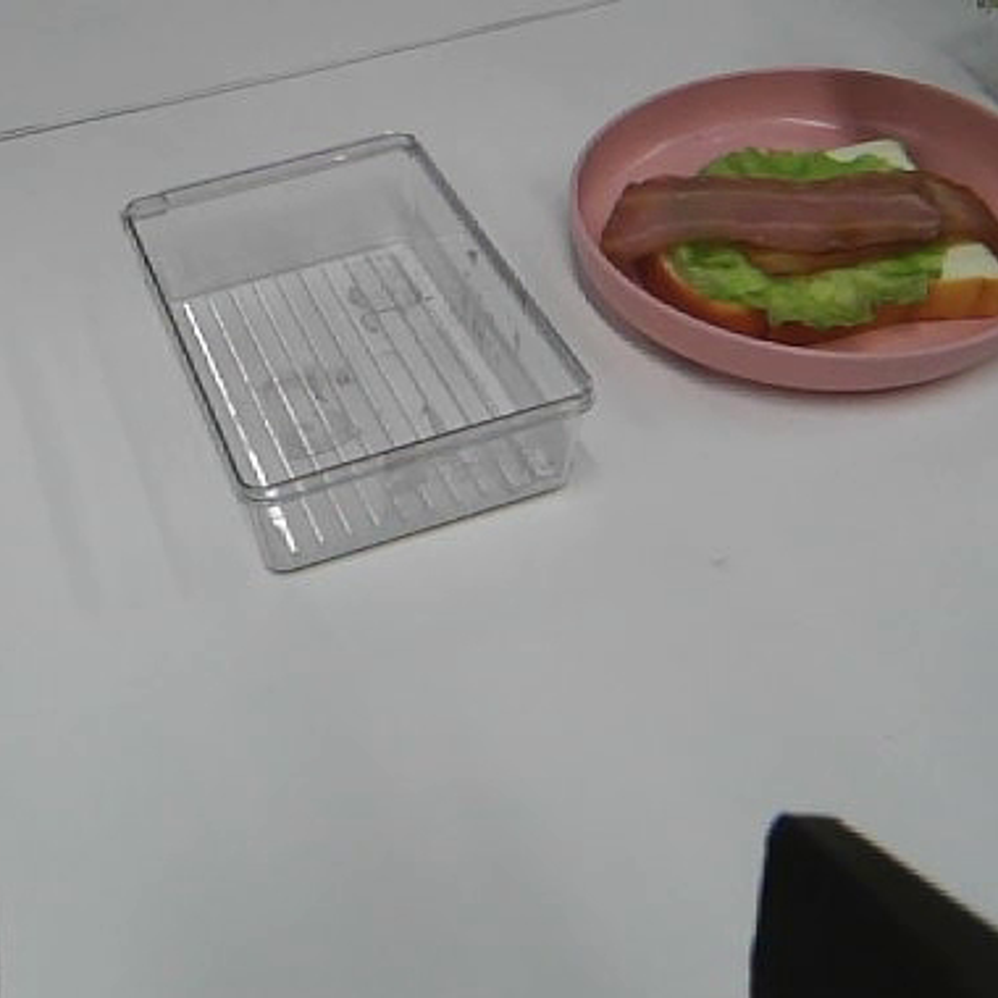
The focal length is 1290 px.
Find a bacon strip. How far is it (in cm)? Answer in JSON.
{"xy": [883, 208], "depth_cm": 53.6}
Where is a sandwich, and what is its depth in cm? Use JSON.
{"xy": [802, 248], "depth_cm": 53.0}
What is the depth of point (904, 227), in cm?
53.1
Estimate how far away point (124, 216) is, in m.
0.54
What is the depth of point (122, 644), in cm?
45.6
